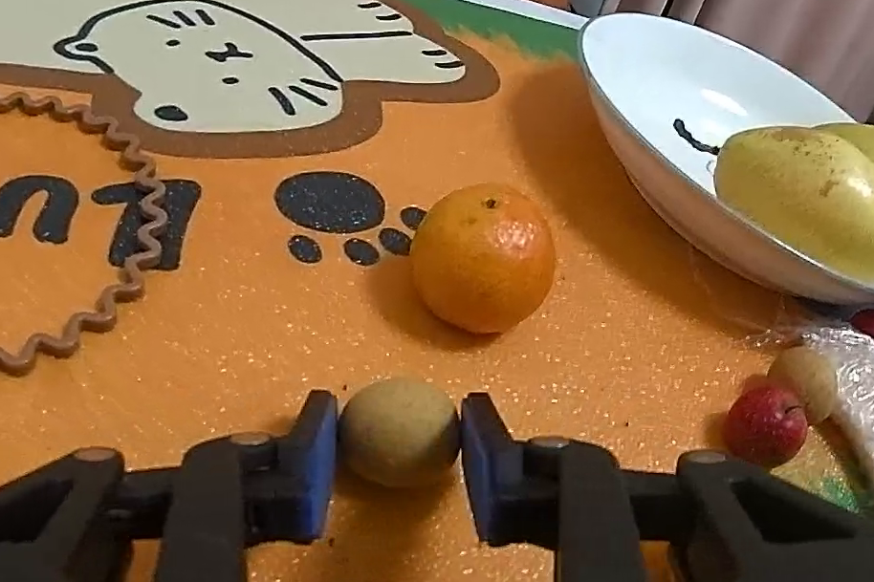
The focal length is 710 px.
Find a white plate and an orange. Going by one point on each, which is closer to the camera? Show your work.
White plate: at (651, 71), depth: about 33.9 cm
Orange: at (482, 252), depth: about 18.9 cm
Comparison: 18.9 < 33.9
Answer: orange
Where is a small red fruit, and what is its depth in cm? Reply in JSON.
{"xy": [763, 424], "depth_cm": 18.5}
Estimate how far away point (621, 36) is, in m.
0.330
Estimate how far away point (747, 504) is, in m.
0.085
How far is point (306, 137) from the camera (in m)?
0.258
